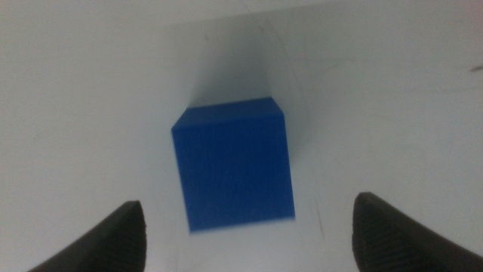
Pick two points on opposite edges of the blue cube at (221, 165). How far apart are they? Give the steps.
Physical size: about 4.8 cm
Edge pixels: (179, 172), (288, 156)
Apparent size = sqrt((288 - 179)^2 + (172 - 156)^2) = 110 px
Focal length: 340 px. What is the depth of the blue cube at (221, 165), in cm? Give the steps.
Depth = focal length * physical size / apparent size = 340 * 4.8 / 110 = 14.8 cm
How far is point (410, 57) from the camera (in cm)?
18.8
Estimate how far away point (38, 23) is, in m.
0.17
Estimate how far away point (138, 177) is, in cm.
19.2
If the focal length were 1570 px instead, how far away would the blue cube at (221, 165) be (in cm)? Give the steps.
Depth = focal length * physical size / apparent size = 1570 * 4.8 / 110 = 68.5 cm
